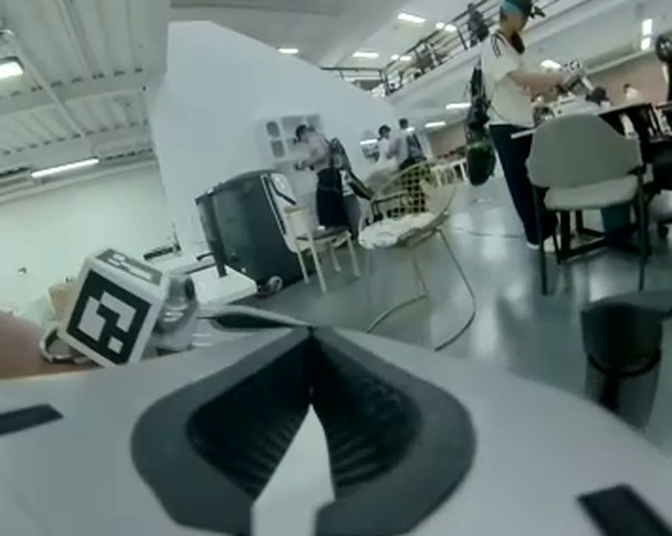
* **measured depth of point (297, 267):** 2.5 m
* **point (563, 268) distance from point (359, 108):** 3.8 m
* **distance between point (270, 231) and point (297, 267):** 0.4 m
* **Euclidean distance point (184, 216) to point (117, 95):** 2.0 m
* **depth of point (270, 231):** 2.4 m
